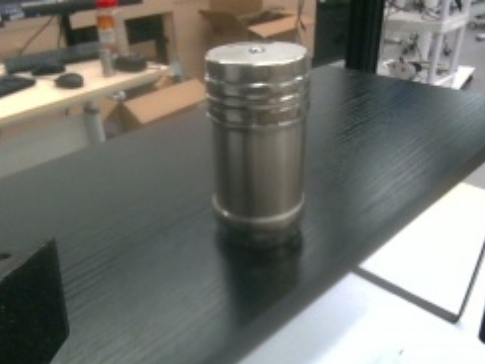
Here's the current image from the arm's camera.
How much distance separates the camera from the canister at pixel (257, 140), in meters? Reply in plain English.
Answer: I'd say 0.164 metres.
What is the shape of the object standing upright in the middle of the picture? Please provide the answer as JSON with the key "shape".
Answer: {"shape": "cylinder"}
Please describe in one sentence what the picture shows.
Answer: A shiny metal container with a ridged top stands on a dark surface, with a cluttered room containing cardboard boxes and a table behind it.
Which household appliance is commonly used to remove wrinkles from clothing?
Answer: An iron
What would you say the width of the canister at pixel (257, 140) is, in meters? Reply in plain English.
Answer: My estimate is 0.037 metres.
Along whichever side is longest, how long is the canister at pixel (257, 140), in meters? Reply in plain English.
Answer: Probably 0.081 metres.
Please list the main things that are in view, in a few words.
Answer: Metal container, dark surface, cardboard boxes, table, red-topped bottle, white shelving
